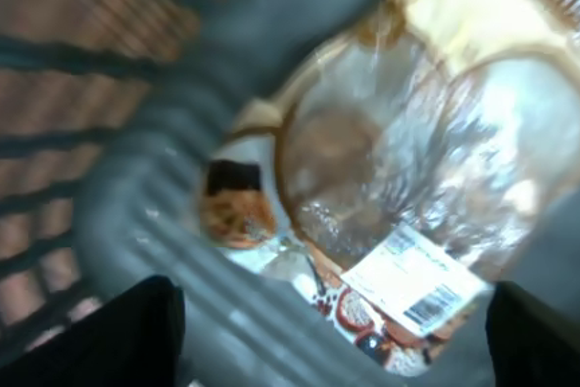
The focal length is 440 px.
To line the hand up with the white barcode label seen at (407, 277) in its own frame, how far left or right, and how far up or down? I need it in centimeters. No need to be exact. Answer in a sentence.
Shift 3 cm to the right and 6 cm down.
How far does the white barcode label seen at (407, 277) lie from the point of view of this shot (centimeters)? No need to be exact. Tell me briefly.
19 cm or so.
